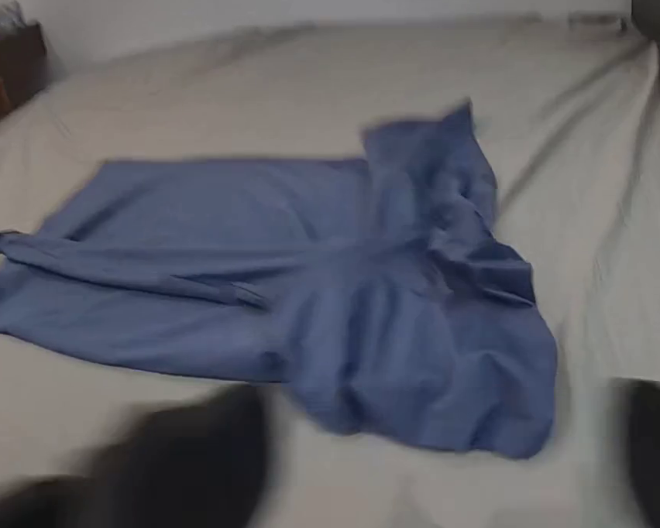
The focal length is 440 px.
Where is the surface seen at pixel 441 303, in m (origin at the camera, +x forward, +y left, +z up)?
(0.314, -0.080, -0.030)

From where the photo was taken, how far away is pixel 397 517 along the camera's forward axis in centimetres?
22.6

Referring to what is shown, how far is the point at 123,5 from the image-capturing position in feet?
4.446

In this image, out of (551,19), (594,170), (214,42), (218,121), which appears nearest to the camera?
(594,170)

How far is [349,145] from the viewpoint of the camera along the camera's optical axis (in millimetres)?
575

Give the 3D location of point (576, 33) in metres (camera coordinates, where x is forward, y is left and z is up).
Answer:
(0.888, -0.613, 0.590)

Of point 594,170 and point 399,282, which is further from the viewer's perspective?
point 594,170

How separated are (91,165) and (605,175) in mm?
782

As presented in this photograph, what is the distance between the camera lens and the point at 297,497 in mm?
248

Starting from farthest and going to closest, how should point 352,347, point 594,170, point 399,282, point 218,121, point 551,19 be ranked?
1. point 551,19
2. point 218,121
3. point 594,170
4. point 399,282
5. point 352,347

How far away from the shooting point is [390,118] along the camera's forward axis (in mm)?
621

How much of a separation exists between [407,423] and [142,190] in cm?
48.3

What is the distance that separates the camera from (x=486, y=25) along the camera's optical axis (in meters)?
1.023

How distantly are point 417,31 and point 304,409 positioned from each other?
3.457 feet

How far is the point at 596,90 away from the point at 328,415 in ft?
2.162

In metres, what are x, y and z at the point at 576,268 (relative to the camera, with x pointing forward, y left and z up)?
(0.327, -0.203, -0.009)

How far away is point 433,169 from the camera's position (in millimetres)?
460

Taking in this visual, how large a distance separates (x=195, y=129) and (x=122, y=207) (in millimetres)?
231

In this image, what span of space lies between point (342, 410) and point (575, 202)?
1.014 ft

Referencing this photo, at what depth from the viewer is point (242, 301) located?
0.387 m

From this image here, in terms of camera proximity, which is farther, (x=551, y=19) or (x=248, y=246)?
(x=551, y=19)

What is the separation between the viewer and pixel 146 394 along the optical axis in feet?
1.071
